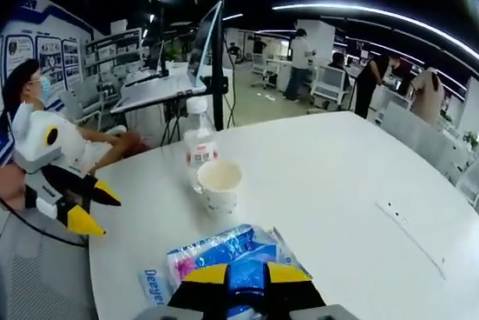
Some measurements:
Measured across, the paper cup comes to 5.2 centimetres.
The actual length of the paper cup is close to 9.0 centimetres.
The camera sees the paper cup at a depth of 28.9 centimetres.
